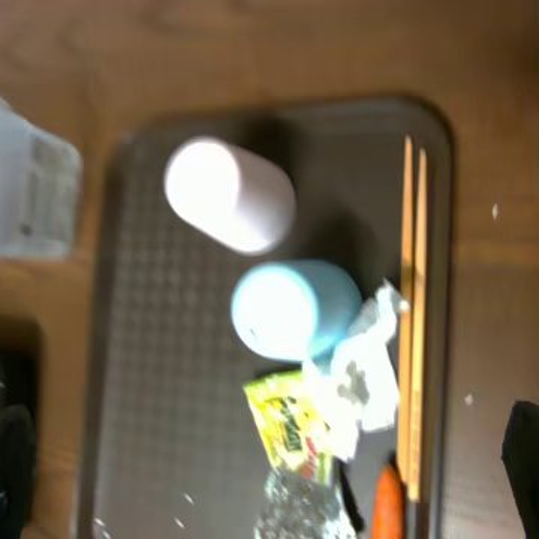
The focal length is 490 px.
* **fingertips to the black tray near (174, 470) along approach axis:** 22.2cm
* **axial distance tip to the white cup near (231, 195):** 23.2cm
* **in-plane offset from the gripper axis to the black tray near (174, 470):** left: 8.1cm and down: 24.8cm
* **sideways move to the white cup near (231, 195):** left: 2.7cm
